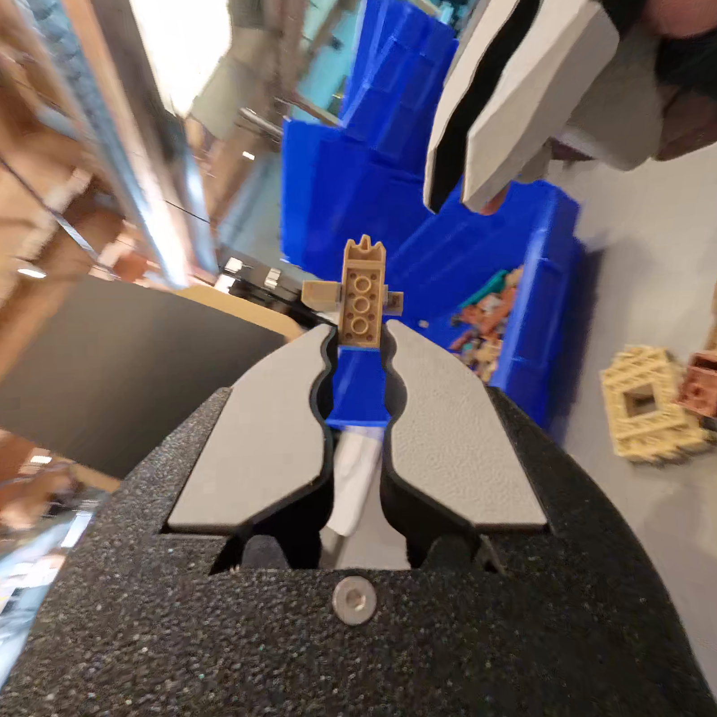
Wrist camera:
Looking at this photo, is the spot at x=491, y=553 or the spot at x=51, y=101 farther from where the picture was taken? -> It's the spot at x=51, y=101.
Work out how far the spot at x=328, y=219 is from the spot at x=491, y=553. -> roughly 447 millimeters
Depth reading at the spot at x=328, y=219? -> Roughly 452 millimeters.
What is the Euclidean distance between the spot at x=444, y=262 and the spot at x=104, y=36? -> That's roughly 3272 millimeters.
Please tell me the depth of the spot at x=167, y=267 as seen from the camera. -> About 4836 millimeters.
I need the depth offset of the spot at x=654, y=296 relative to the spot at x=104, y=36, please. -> -2114 millimeters.
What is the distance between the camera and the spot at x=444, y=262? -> Depth: 391 millimeters.
